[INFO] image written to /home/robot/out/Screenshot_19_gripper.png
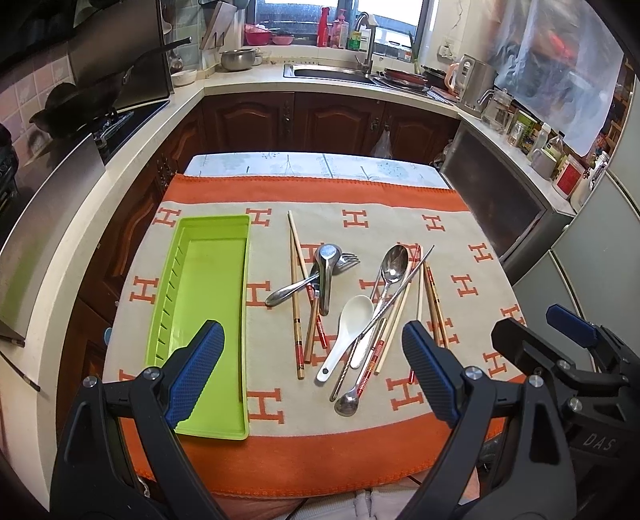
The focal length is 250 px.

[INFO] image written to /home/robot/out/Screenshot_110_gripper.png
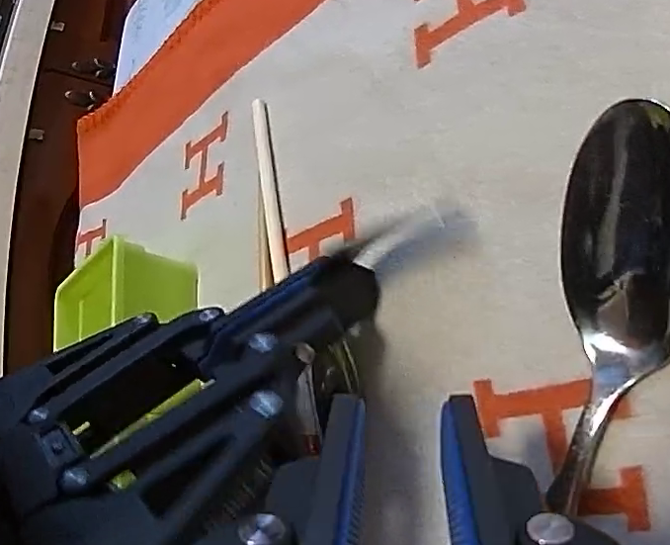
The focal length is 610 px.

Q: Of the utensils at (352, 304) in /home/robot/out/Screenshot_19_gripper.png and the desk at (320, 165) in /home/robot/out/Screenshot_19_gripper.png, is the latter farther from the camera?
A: yes
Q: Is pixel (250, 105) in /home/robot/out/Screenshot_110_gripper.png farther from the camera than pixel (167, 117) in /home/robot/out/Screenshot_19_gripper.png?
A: no
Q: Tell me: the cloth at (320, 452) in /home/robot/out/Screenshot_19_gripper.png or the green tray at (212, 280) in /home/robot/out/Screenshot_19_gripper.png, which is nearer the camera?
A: the cloth
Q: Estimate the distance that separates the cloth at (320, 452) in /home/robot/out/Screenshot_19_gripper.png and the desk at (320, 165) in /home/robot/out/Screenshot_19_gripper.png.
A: 0.547 m
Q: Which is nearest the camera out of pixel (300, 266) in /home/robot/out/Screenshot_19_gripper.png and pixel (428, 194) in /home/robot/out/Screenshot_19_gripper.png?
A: pixel (300, 266) in /home/robot/out/Screenshot_19_gripper.png
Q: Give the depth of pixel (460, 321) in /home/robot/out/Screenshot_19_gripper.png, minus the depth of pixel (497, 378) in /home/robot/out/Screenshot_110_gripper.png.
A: 0.166 m
